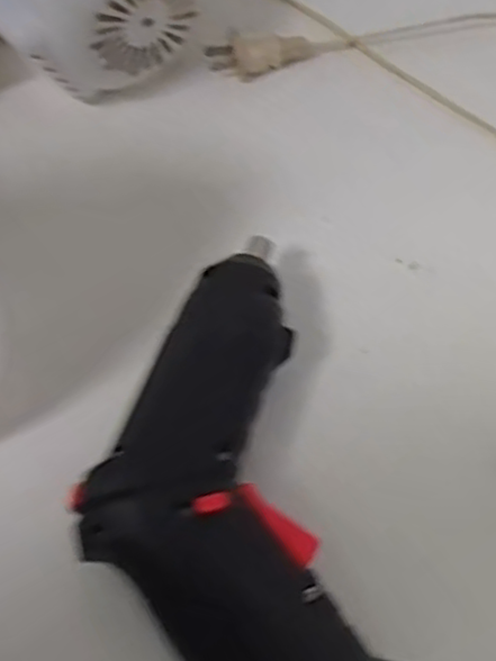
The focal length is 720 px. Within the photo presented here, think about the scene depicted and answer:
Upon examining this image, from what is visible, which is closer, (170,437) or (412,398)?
(170,437)

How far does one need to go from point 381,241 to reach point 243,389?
0.105m

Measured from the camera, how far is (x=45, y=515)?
0.966ft

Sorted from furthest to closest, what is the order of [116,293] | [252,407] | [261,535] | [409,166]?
[409,166]
[116,293]
[252,407]
[261,535]

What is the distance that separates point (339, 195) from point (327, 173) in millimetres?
14

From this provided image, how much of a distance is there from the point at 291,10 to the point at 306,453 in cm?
26.5

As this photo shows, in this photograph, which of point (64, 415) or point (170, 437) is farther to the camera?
point (64, 415)

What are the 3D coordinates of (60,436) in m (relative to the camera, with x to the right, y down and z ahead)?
(-0.071, 0.039, 0.303)

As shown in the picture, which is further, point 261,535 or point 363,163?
point 363,163

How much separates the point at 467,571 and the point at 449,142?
8.04 inches

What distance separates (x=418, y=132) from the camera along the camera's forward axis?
0.361 m

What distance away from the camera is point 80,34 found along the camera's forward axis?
323 mm

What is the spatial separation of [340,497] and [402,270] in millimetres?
105

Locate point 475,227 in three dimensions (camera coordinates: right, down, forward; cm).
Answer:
(11.1, -4.9, 33.9)

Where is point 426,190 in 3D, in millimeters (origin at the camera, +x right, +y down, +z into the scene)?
(89, -69, 347)

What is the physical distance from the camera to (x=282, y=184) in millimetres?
347

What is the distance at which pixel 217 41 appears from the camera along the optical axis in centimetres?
37.4

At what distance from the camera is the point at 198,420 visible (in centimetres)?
27.2

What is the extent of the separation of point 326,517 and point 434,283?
0.371 feet

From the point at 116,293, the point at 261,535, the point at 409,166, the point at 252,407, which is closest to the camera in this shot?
the point at 261,535

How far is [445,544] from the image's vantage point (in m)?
0.277

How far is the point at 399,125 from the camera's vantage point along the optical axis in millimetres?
363

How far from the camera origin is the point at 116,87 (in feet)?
1.203
